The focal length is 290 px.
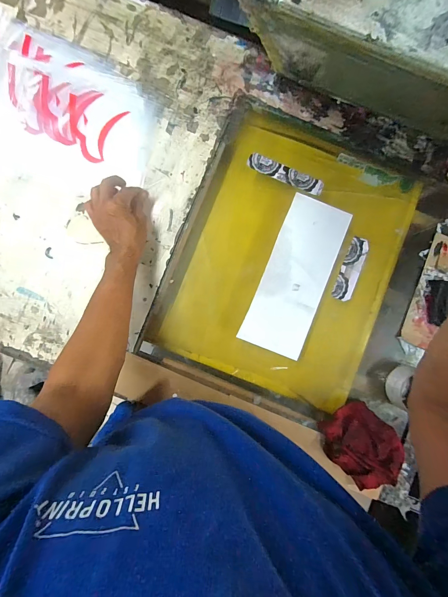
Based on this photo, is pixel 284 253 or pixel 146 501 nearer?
pixel 146 501

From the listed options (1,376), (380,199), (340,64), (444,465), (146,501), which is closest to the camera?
(146,501)

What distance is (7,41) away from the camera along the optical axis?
0.501 meters

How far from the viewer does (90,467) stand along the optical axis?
0.228 metres

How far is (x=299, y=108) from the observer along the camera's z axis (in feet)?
1.766

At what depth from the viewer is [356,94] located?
0.529 m

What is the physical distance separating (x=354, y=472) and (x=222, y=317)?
36.9cm

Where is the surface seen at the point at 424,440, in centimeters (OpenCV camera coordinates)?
(18.7, 13.3, 26.7)

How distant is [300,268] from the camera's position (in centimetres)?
54.1

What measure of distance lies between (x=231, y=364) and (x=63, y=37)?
2.277 feet

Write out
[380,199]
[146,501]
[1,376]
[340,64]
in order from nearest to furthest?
1. [146,501]
2. [340,64]
3. [380,199]
4. [1,376]

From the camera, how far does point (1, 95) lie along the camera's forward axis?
0.513 metres

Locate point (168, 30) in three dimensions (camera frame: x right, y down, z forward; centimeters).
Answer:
(-10.3, -49.8, 53.2)

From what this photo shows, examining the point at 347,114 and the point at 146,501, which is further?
the point at 347,114

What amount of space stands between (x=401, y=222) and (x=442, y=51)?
492 mm

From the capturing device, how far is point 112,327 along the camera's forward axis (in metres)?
0.400

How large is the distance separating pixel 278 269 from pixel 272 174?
0.180 metres

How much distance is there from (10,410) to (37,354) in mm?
305

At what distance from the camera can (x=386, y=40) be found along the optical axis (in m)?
0.157

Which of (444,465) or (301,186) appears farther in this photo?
(301,186)

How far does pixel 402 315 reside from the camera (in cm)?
54.6

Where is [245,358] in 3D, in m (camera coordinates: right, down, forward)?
(0.044, 0.124, 0.589)

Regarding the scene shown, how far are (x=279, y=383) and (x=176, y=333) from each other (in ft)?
0.762
